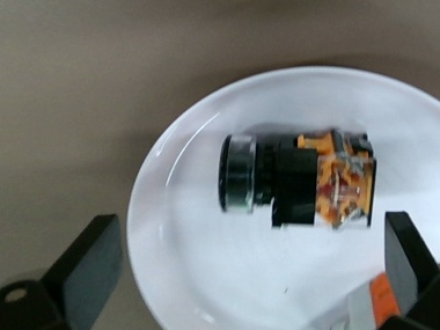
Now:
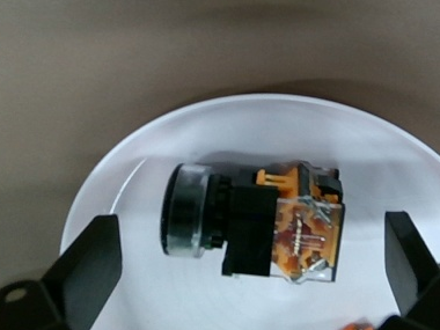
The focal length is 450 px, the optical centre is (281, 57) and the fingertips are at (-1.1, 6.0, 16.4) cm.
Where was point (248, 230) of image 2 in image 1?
[293, 187]
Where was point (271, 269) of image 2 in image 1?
[315, 218]
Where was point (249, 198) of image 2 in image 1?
[292, 159]
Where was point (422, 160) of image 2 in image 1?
out of view
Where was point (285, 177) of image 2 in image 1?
[322, 140]
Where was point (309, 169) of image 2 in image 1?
[341, 134]
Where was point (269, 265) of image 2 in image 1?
[313, 215]
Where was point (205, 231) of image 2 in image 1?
[257, 189]
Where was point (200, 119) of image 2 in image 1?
[244, 95]
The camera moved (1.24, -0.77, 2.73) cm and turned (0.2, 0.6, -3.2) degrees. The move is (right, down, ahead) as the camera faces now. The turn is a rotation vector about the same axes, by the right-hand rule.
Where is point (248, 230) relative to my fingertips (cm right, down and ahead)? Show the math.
In image 1: (293, 187)
Lens distortion: small
Corrected for the turn = (293, 187) rotated by (-0.2, -0.6, 3.2) degrees = (281, 189)
Parallax in y = 189 − 230 = -41 px
Pixels from centre = 189 − 57 = 132 px
Depth = (focal length × move down − pixels from centre × move ahead) ÷ parallax = (450 × (-0.77) − 132 × 2.73) ÷ (-41) = (-346.5 − 360.36) ÷ (-41) = -706.86 ÷ (-41) = 17.2 cm
Right of the camera = (x − centre x) × depth ÷ focal length = (248 − 281) × 17.2 ÷ 450 = -1.3 cm
Down from the camera = (y − centre y) × depth ÷ focal length = (230 − 57) × 17.2 ÷ 450 = 6.6 cm
Offset = (right, down, depth) − fingertips = (-1.3, 6.6, 17.2) − (-1.1, 6.0, 16.4) = (-0.2, 0.6, 0.8) cm
Between the fingers? maybe
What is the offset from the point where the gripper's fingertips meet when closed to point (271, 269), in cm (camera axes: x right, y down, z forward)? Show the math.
In image 1: (315, 218)
Lens distortion: small
Corrected for the turn = (315, 218) rotated by (-0.2, -0.6, 3.2) degrees = (301, 221)
Parallax in y = 221 − 269 = -48 px
Pixels from centre = 221 − 57 = 164 px
Depth = (focal length × move down − pixels from centre × move ahead) ÷ parallax = (450 × (-0.77) − 164 × 2.73) ÷ (-48) = (-346.5 − 447.72) ÷ (-48) = -794.22 ÷ (-48) = 16.5 cm
Right of the camera = (x − centre x) × depth ÷ focal length = (271 − 281) × 16.5 ÷ 450 = -0.4 cm
Down from the camera = (y − centre y) × depth ÷ focal length = (269 − 57) × 16.5 ÷ 450 = 7.8 cm
Offset = (right, down, depth) − fingertips = (-0.4, 7.8, 16.5) − (-1.1, 6.0, 16.4) = (0.7, 1.8, 0.1) cm
Between the fingers? no
